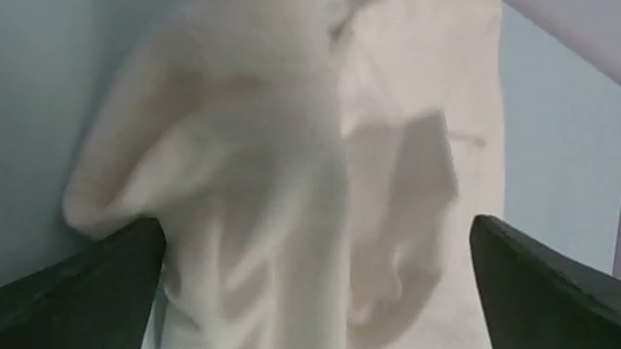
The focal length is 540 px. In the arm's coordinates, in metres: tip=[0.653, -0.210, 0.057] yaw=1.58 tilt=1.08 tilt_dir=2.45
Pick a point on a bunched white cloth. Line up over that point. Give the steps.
Bunched white cloth: at (329, 176)
Spot straight below the gripper: (296, 225)
Error right in the picture: about 0.009 m
Error up in the picture: about 0.014 m
Picture right, in the arm's axes = (cos(yaw), sin(yaw)) = (cos(1.58), sin(1.58)) = (-0.009, 1.000)
Picture up, in the arm's axes = (-sin(yaw), cos(yaw)) = (-1.000, -0.009)
Move = error right * picture right + error up * picture up = 0.009 * (-0.009, 1.000) + 0.014 * (-1.000, -0.009) = (-0.014, 0.009) m
Goal = tip + move = (0.653, -0.210) + (-0.014, 0.009) = (0.639, -0.201) m
Length of the move = sqrt((-0.014)^2 + 0.009^2) = 0.017 m
Lined up to begin with (within 0.02 m)? 0.017 < 0.02, so yes
